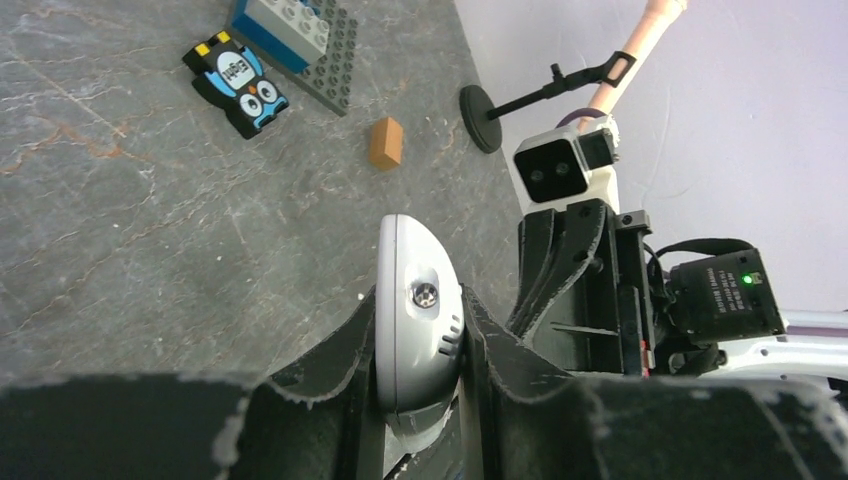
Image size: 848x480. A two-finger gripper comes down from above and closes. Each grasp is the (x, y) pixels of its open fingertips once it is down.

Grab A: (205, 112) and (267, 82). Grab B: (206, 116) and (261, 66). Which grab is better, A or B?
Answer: A

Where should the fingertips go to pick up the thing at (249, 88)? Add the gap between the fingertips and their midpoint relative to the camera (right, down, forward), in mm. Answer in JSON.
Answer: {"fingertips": [[184, 40], [269, 132]], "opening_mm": 84, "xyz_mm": [-153, -114, 325]}

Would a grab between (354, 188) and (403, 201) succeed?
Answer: No

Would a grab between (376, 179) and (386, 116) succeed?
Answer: Yes

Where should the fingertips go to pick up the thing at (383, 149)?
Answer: [[372, 168], [376, 115]]

